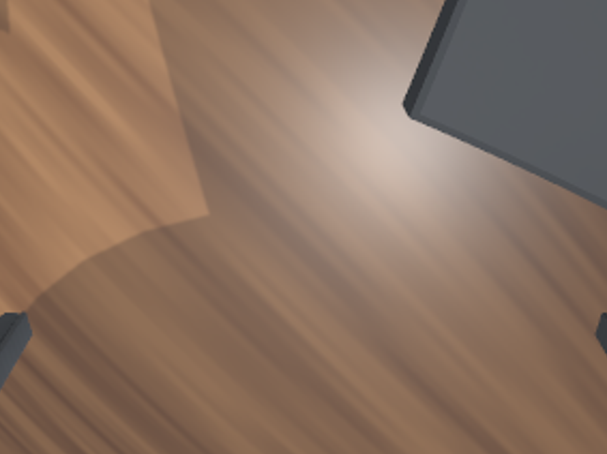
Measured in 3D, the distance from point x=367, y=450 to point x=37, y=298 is seven centimetres.
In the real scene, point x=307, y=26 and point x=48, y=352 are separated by eight centimetres, point to point.
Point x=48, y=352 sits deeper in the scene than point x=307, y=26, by two centimetres.
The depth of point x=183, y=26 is nine centimetres.
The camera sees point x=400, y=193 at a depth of ten centimetres.
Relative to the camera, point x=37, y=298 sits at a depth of eleven centimetres.
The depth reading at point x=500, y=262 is ten centimetres.
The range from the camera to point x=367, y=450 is eleven centimetres.
